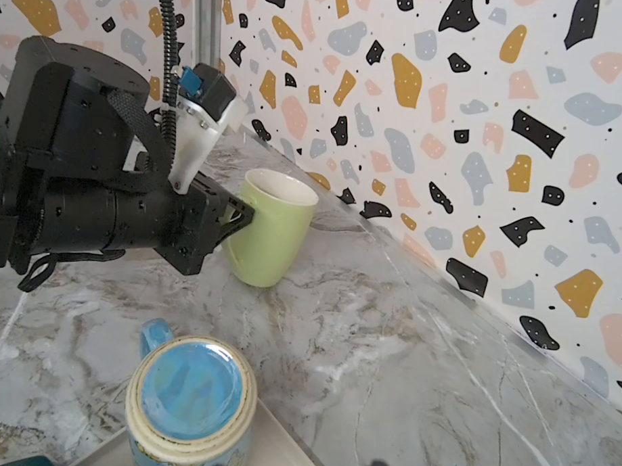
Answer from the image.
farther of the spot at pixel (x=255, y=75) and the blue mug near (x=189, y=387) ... spot at pixel (x=255, y=75)
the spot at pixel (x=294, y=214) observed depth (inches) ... 17.8
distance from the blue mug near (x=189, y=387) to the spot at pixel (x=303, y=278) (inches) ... 10.1
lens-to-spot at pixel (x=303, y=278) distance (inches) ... 21.3
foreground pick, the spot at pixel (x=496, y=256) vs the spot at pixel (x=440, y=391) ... spot at pixel (x=440, y=391)
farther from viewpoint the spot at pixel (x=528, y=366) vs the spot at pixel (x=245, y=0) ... spot at pixel (x=245, y=0)
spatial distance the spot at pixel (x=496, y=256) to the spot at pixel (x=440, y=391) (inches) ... 7.0
